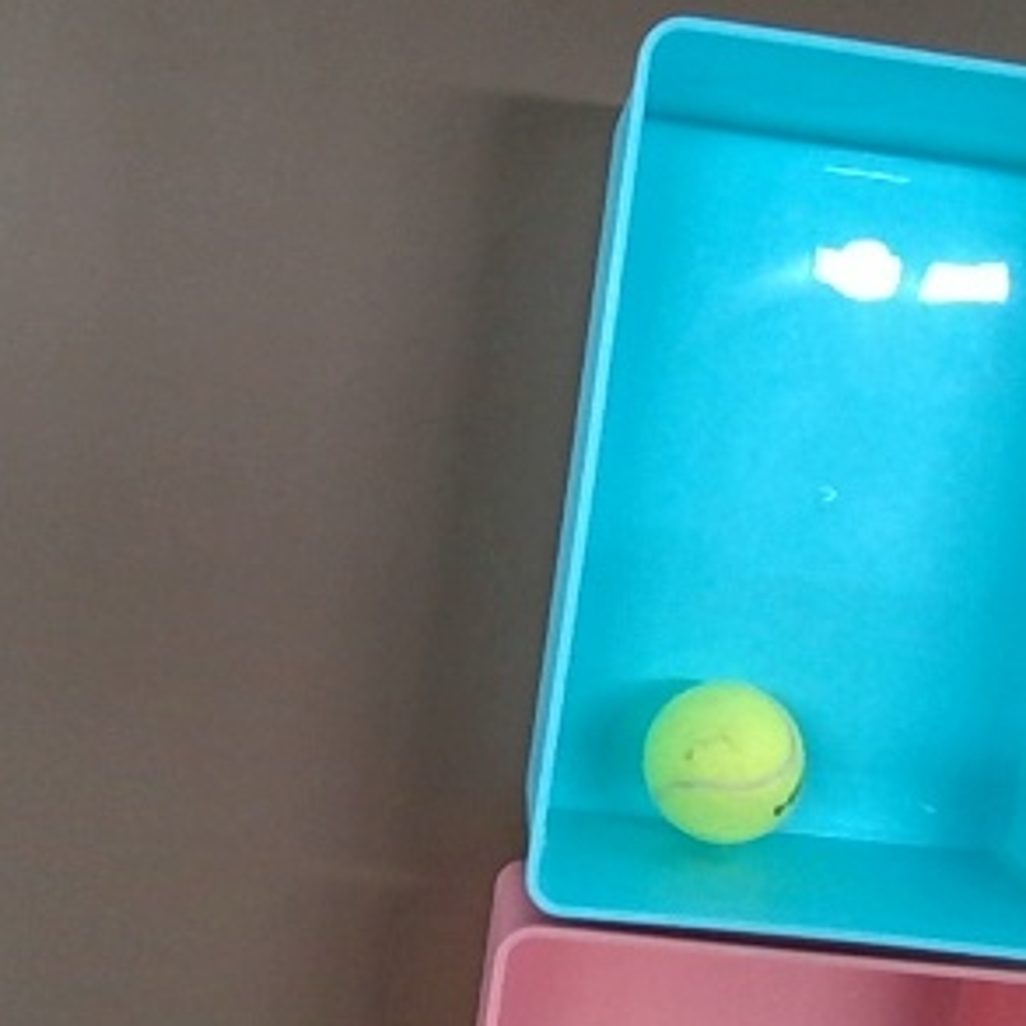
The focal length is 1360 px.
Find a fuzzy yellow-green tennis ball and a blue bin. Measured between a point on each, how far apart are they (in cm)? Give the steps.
Fuzzy yellow-green tennis ball: at (723, 765), depth ≈ 55.4 cm
Blue bin: at (940, 313), depth ≈ 57.9 cm
Difference in the image plane ≈ 21.4 cm
Depth difference = 57.9 - 55.4 = 2.5 cm
Total distance = sqrt(difference in the image plane^2 + depth difference^2) = sqrt(21.4^2 + 2.5^2) = 21.5 cm
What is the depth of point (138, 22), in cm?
54.6
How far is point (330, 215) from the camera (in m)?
0.564
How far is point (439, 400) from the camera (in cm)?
57.4
